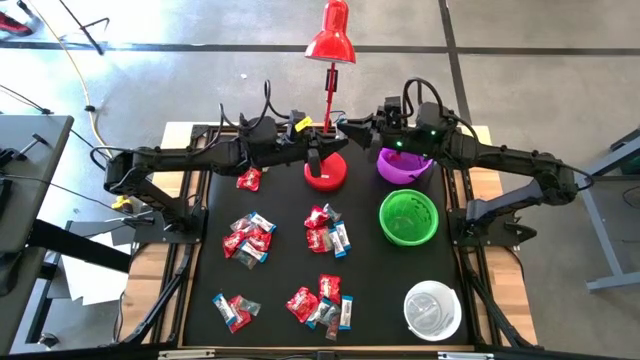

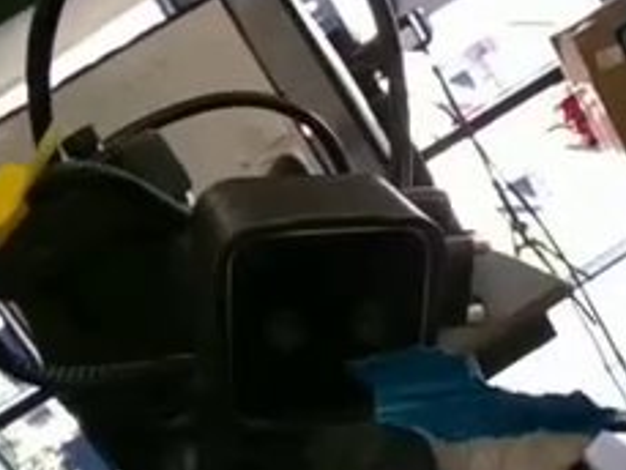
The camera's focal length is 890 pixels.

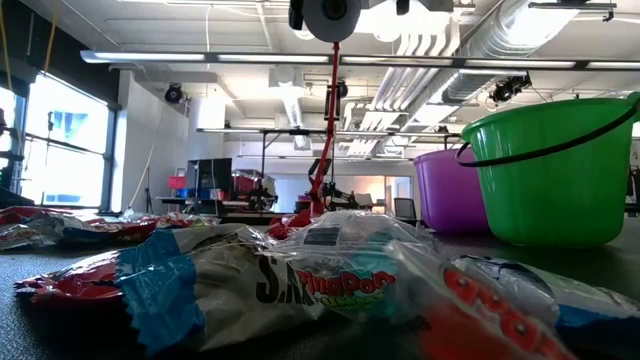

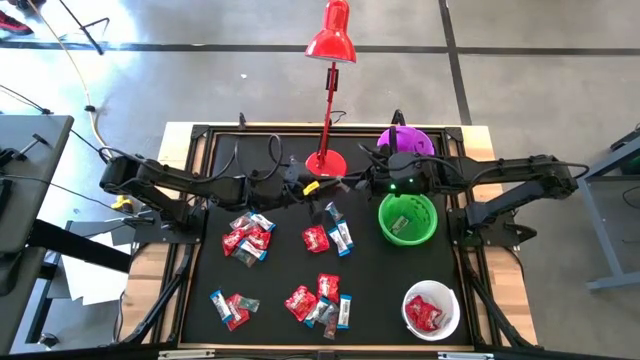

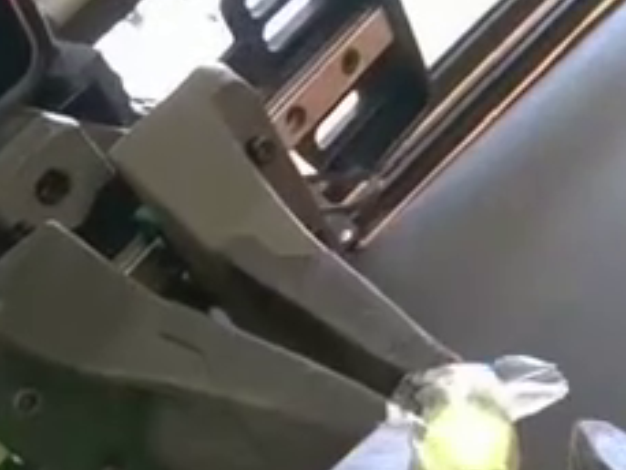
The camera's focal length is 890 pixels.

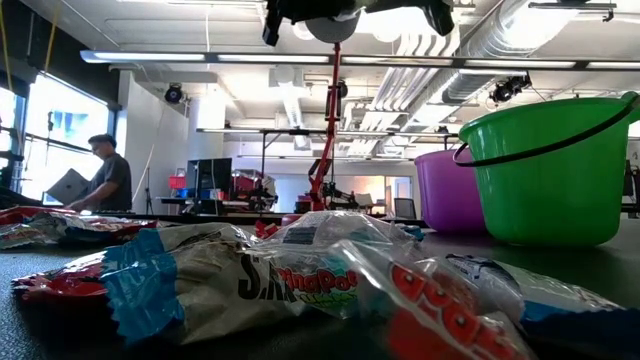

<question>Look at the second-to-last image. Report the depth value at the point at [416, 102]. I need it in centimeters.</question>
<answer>23 centimetres.</answer>
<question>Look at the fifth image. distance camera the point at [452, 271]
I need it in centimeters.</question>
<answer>58 centimetres.</answer>
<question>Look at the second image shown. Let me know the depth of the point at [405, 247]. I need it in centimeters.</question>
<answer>19 centimetres.</answer>
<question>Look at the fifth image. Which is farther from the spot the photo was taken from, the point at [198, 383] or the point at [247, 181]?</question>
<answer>The point at [247, 181].</answer>
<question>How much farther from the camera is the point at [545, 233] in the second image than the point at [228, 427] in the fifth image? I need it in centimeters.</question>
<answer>354 centimetres.</answer>
